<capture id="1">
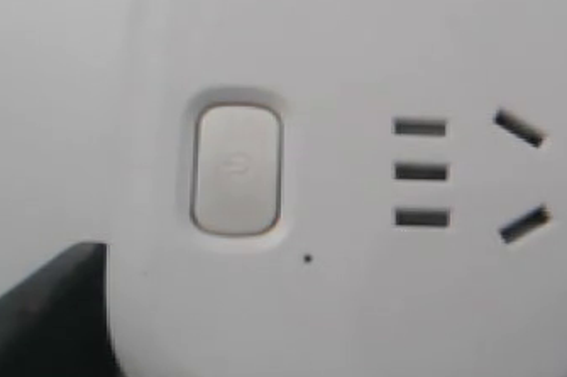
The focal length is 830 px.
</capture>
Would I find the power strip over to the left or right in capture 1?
Right
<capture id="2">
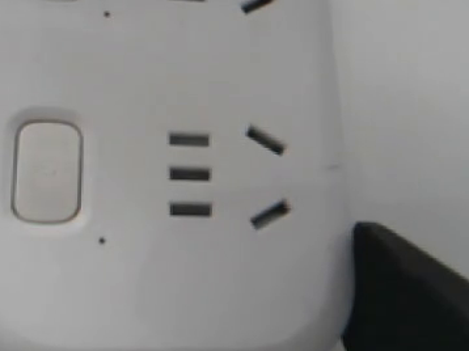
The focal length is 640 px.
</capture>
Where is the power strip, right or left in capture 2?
Left
